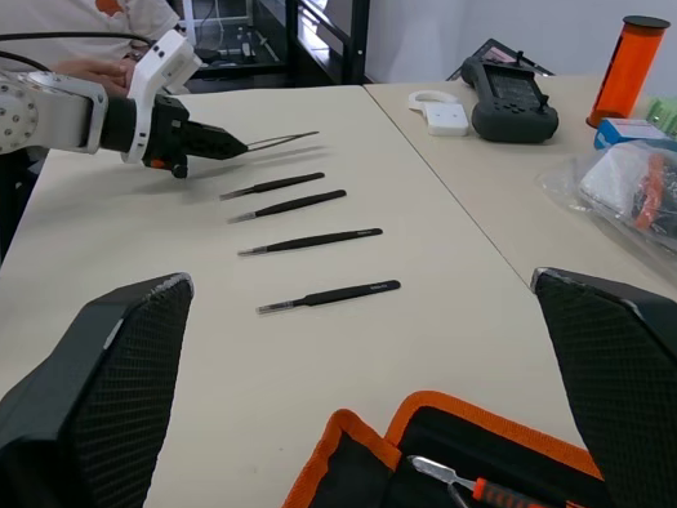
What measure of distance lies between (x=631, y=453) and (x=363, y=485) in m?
0.195

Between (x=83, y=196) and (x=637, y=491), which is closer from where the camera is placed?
(x=637, y=491)

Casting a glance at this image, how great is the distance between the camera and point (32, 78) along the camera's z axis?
385 mm

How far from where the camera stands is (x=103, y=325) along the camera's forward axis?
0.068 metres

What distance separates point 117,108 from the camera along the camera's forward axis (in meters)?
0.418

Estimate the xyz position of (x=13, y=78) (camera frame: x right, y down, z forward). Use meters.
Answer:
(-0.248, -0.134, 0.371)

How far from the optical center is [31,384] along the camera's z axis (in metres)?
0.059

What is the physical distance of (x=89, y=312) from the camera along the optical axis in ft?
0.233

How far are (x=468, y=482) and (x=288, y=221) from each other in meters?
0.263

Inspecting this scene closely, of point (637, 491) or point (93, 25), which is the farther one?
point (93, 25)

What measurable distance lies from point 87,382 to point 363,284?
325mm

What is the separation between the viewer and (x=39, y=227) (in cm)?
41.9

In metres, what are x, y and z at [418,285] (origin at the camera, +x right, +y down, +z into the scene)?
(0.059, 0.024, 0.382)

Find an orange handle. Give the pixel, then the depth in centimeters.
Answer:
(511,500), 24.2 centimeters

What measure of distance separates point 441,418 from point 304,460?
76 mm

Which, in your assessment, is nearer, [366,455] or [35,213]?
[366,455]

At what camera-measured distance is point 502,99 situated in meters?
0.602

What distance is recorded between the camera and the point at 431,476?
255 millimetres
